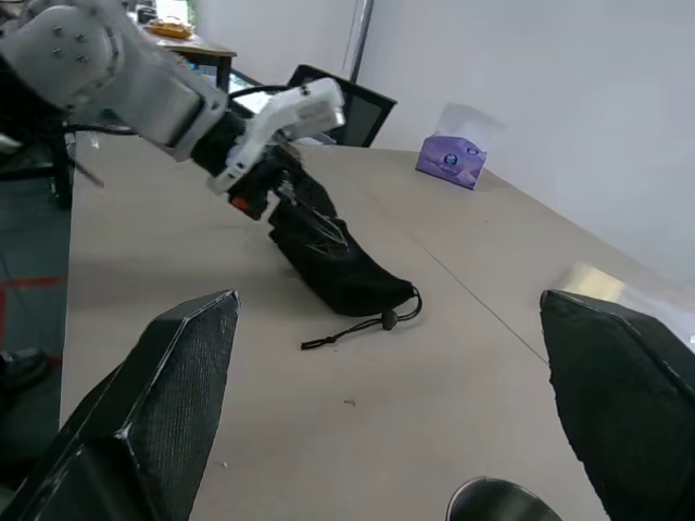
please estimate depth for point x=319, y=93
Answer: About 30.3 centimeters.
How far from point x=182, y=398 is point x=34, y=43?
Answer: About 25.9 centimeters.
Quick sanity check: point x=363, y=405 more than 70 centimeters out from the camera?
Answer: Nope.
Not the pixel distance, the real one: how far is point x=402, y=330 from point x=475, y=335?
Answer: About 7.4 centimeters.
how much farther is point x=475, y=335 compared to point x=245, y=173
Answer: About 8.1 centimeters.
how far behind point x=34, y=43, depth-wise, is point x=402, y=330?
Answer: About 15.0 centimeters.
